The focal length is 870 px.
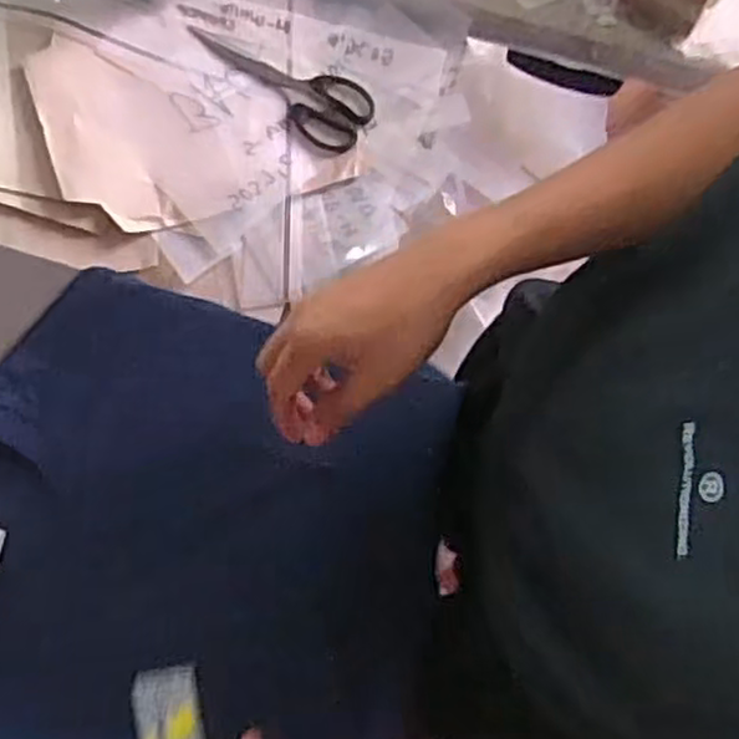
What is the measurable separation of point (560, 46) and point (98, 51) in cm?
42.3

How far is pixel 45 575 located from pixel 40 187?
0.325m

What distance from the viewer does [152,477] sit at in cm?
59.4

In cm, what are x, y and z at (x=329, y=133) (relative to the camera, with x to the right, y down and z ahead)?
(-3.7, -21.5, 78.0)

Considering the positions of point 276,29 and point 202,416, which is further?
point 276,29

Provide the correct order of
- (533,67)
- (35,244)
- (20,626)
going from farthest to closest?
(533,67)
(35,244)
(20,626)

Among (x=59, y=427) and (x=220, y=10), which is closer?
(x=59, y=427)

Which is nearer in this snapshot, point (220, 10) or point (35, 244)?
point (35, 244)

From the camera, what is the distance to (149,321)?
0.601 meters

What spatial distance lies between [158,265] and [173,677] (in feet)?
1.202

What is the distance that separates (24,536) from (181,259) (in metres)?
0.266

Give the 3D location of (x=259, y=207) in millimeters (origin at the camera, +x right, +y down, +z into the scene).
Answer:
(-97, -142, 748)

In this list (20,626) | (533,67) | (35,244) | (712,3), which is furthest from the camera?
(533,67)

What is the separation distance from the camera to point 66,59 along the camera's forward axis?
0.731 m

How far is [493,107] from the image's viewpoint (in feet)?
4.518

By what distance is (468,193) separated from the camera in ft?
4.052

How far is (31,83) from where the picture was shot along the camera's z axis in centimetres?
71.7

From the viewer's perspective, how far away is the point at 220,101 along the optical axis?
76.4 centimetres

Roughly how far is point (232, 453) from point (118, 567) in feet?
0.352

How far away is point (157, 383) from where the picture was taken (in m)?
0.602

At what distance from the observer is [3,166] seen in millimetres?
702

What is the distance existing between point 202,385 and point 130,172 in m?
0.228

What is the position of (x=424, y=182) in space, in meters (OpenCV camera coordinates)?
(0.049, -0.169, 0.780)
